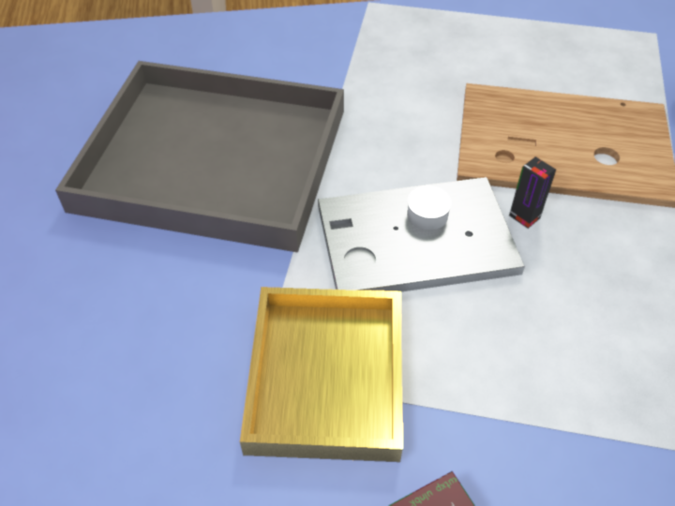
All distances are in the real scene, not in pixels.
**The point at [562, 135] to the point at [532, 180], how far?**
around 0.123 m

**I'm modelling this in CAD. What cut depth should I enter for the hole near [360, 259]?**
around 0.003 m

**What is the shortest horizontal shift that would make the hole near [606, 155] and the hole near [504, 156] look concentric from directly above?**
around 0.092 m

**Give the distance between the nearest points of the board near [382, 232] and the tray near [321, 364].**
around 0.005 m

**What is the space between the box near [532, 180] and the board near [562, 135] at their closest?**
around 0.020 m

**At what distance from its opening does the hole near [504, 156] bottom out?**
around 0.007 m

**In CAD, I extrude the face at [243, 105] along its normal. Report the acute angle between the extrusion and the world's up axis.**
around 0 deg

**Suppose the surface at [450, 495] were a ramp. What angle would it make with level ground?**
around 0 deg

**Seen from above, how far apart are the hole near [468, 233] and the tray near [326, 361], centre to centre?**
around 0.170 m

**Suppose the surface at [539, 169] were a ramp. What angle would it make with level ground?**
around 1 deg

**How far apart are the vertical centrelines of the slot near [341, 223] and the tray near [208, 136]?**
around 0.146 m

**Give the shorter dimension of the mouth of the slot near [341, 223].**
around 0.010 m

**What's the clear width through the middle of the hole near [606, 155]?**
around 0.023 m

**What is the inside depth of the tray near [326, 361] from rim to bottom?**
around 0.016 m

